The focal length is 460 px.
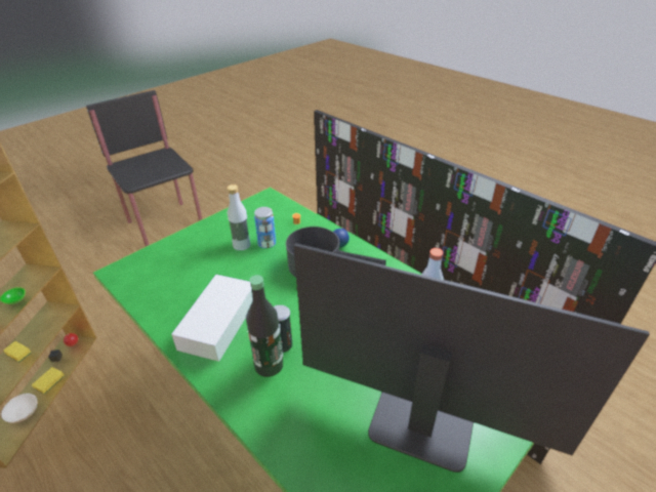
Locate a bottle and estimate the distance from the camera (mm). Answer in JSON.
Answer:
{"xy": [263, 331], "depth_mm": 1058}

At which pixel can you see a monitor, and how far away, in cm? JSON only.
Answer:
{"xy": [483, 344], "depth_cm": 83.4}

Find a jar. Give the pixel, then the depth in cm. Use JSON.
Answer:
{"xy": [264, 228], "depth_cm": 151.3}

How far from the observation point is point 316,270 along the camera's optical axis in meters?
0.887

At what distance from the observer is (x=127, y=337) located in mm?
2421

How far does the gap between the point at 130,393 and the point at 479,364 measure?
183.1cm

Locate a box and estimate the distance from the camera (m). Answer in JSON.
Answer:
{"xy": [214, 318], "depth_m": 1.237}

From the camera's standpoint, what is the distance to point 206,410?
2081 millimetres

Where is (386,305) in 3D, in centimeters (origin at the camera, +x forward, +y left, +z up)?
(87.0, -11.2, -11.4)

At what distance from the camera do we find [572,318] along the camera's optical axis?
72.6cm

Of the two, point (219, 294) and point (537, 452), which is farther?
point (537, 452)

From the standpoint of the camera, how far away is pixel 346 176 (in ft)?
6.323

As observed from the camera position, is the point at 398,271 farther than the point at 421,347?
No

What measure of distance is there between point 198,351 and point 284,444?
1.133 ft

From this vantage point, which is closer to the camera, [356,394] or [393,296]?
[393,296]

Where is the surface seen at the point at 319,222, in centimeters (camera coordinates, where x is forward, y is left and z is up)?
(168.8, 3.2, 8.5)

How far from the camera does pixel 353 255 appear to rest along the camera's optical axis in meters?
1.374

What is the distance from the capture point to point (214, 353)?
1187mm

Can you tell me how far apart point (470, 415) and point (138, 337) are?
1952 millimetres

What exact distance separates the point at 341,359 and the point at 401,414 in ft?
0.663

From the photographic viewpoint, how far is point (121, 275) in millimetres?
1476
